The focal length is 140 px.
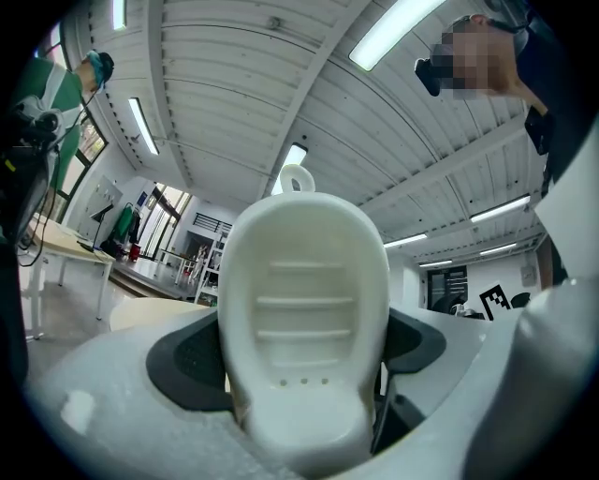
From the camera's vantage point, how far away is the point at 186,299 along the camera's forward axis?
7.595 ft

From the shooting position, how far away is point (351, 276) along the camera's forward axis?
81mm

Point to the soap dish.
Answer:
(304,309)

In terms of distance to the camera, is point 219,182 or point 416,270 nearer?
point 219,182

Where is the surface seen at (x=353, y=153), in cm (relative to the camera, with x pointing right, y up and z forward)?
(69.5, 109.8, 166.1)

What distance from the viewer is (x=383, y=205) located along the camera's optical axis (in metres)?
2.173

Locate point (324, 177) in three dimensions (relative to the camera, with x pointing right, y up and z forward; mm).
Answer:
(383, 959, 2213)

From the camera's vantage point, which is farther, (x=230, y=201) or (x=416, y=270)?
(x=416, y=270)

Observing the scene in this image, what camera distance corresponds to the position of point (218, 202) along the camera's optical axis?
3140 millimetres

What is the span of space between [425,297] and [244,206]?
23.893 feet

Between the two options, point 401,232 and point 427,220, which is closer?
point 427,220

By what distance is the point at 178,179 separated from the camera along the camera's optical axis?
102.38 inches

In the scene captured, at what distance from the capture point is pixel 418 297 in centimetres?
414.2

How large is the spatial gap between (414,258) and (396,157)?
14.727 feet

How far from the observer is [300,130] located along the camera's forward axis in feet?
4.960

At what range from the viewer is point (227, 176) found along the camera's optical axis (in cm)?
256.5

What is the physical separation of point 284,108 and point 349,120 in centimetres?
74.2

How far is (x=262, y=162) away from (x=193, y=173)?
1.856 m
